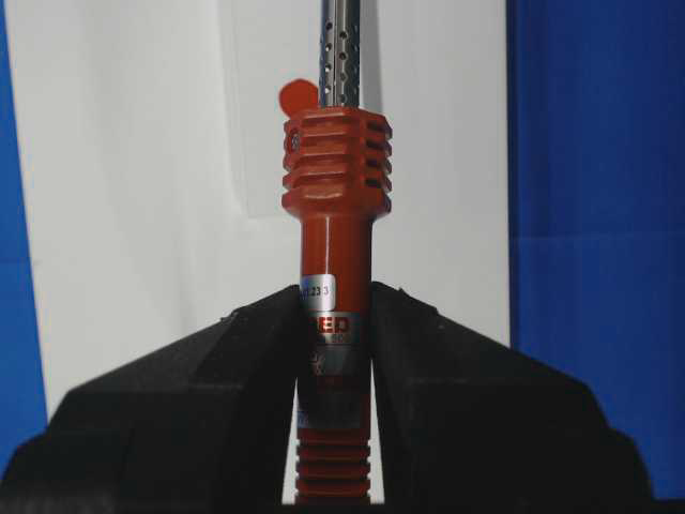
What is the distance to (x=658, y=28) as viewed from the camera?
1.167ft

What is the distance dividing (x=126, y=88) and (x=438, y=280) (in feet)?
0.568

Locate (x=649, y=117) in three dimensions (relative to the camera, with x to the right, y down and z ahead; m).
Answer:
(0.162, -0.078, 0.362)

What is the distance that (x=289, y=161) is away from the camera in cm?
15.6

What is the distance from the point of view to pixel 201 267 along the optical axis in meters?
0.327

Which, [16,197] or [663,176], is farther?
[663,176]

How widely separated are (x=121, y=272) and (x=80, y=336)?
3.5 cm

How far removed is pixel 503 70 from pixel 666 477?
0.247 metres

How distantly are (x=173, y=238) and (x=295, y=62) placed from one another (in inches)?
3.83

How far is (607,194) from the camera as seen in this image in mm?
364

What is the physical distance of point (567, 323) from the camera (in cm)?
37.0

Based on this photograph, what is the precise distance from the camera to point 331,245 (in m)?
0.153

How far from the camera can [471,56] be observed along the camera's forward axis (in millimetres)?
337

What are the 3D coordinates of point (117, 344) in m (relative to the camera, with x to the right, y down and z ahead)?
(-0.103, 0.036, 0.324)

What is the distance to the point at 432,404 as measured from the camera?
0.081m

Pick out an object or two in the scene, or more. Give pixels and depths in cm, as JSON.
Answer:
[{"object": "soldering iron", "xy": [332, 277], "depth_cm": 15.2}]
